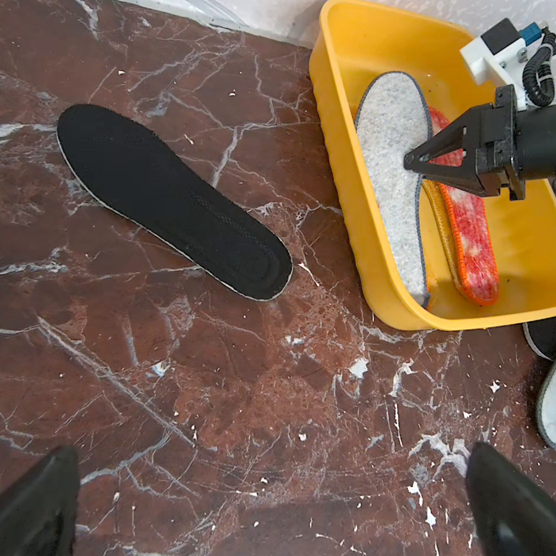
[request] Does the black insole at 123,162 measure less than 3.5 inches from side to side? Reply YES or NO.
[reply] YES
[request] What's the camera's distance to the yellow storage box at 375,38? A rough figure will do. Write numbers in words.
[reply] nineteen inches
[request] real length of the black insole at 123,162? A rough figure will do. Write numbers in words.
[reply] nine inches
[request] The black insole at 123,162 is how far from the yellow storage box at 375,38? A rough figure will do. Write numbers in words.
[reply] thirteen inches
